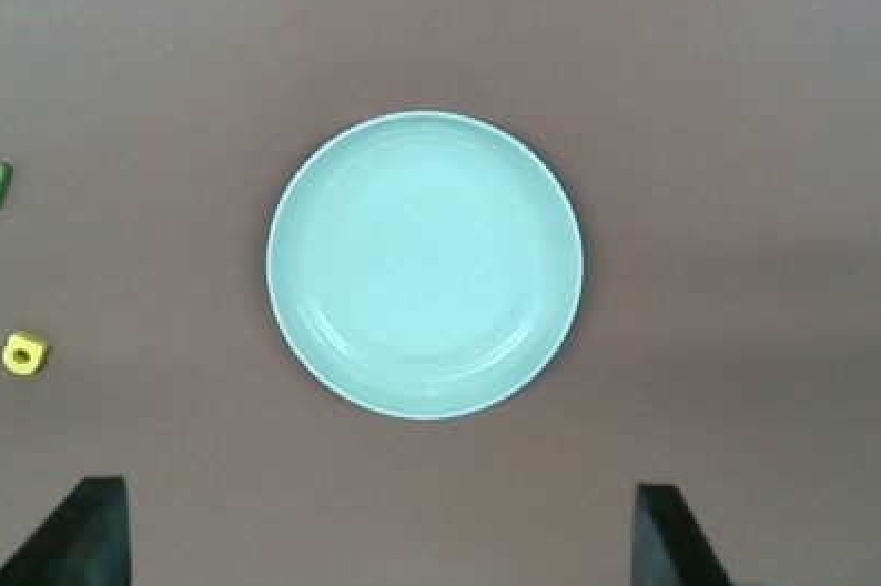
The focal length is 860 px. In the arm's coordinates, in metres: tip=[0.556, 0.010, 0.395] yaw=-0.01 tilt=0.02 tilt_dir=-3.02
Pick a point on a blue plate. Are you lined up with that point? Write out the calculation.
Blue plate: at (427, 243)
Spot straight below the gripper: (432, 210)
Offset right in the image ~ -0.004 m
Offset up in the image ~ -0.021 m
Image right, in the arm's axes = (cos(yaw), sin(yaw)) = (cos(-0.01), sin(-0.01)) = (1.000, -0.010)
Image up, in the arm's axes = (-sin(yaw), cos(yaw)) = (0.010, 1.000)
Move = offset right * image right + offset up * image up = -0.004 * (1.000, -0.010) + (-0.021) * (0.010, 1.000) = (-0.004, -0.021) m
Target = tip + move = (0.556, 0.010) + (-0.004, -0.021) = (0.552, -0.011) m
Distance to move = sqrt((-0.004)**2 + (-0.021)**2) = 0.021 m
Lined up (within 0.02 m)? 0.021 >= 0.02, so no
